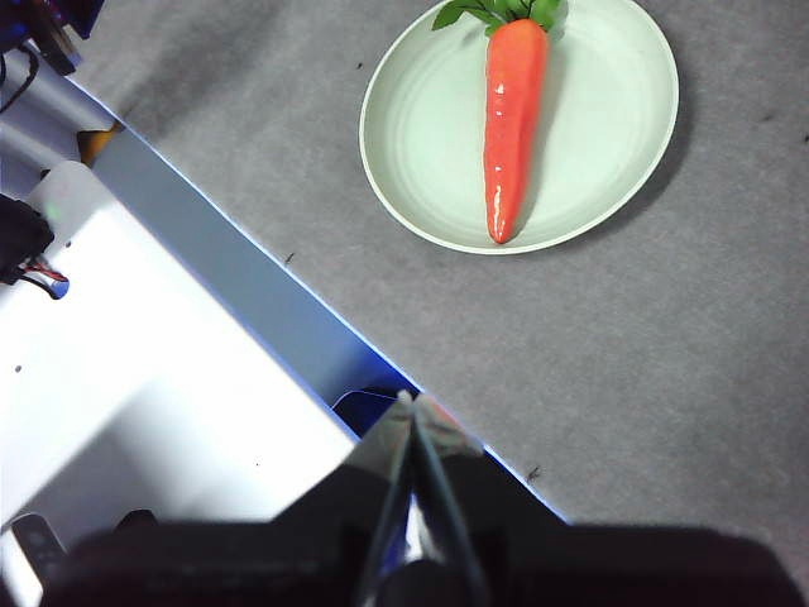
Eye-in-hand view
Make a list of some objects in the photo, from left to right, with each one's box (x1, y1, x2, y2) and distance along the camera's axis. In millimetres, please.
light green plate: [360, 0, 679, 254], 364 mm
orange toy carrot: [432, 0, 559, 244], 350 mm

